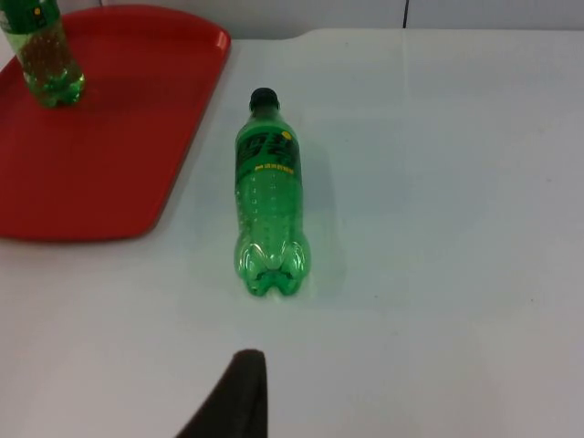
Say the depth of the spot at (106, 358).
About 430mm.
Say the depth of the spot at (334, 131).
About 599mm.
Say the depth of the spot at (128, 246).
About 502mm.
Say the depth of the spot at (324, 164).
About 567mm.
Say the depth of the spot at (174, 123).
About 610mm.
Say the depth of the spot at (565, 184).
About 539mm.
